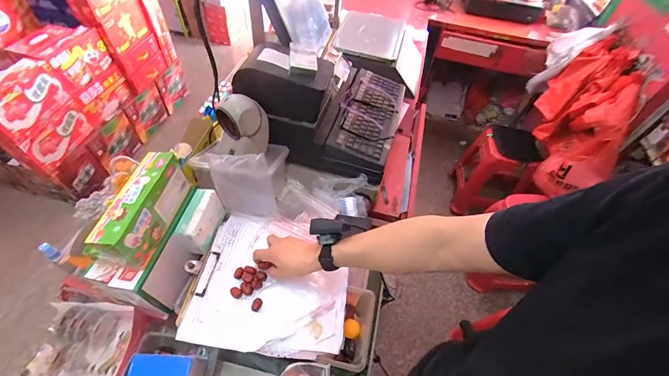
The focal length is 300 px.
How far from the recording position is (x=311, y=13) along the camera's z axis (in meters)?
0.84

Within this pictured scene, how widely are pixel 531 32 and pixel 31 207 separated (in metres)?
2.86

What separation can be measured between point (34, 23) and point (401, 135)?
1957mm

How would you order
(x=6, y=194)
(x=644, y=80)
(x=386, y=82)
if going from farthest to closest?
(x=6, y=194), (x=644, y=80), (x=386, y=82)

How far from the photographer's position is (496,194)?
1.74 m

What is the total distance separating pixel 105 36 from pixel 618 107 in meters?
2.47

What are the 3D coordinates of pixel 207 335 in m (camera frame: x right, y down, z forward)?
(-0.234, 0.271, 0.556)

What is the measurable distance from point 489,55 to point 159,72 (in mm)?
2106

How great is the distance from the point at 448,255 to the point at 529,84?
1951 millimetres

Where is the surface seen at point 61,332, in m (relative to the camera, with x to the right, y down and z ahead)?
(-0.545, 0.288, 0.605)

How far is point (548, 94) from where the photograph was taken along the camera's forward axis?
1532mm

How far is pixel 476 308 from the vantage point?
150.9 cm

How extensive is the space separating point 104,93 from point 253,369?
174.5 centimetres

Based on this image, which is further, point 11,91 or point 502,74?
point 502,74

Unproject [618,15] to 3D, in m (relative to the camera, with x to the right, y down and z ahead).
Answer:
(1.402, -0.852, 1.497)

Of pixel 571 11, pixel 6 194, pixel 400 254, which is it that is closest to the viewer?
pixel 400 254

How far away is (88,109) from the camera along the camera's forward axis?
161.7 cm

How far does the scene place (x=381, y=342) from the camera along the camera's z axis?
4.610ft

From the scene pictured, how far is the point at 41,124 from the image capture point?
140.2cm

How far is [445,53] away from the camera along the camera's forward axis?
69.02 inches

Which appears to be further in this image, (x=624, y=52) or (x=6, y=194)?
(x=6, y=194)

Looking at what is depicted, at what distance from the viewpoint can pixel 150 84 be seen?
1981 mm

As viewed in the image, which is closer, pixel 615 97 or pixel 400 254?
pixel 400 254
